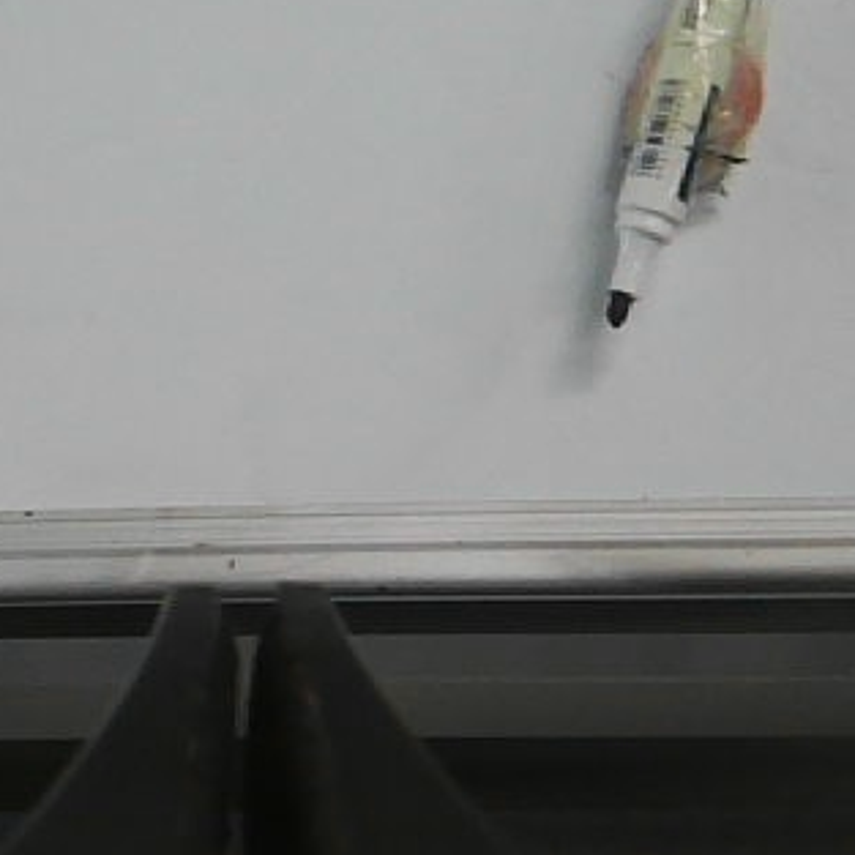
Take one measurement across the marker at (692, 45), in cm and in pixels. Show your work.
Real span: about 1.7 cm
Opposite edges: (660, 35), (736, 59)
Span in pixels = sqrt((736 - 660)^2 + (59 - 35)^2) = 80 px
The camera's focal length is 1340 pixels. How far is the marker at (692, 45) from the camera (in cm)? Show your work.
Distance = focal length * real span / span in pixels = 1340 * 1.7 / 80 = 28.5 cm
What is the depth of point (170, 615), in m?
0.10
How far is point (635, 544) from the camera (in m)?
0.30
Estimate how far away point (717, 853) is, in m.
0.38
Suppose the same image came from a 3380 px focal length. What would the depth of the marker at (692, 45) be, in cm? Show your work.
Distance = focal length * real span / span in pixels = 3380 * 1.7 / 80 = 71.8 cm
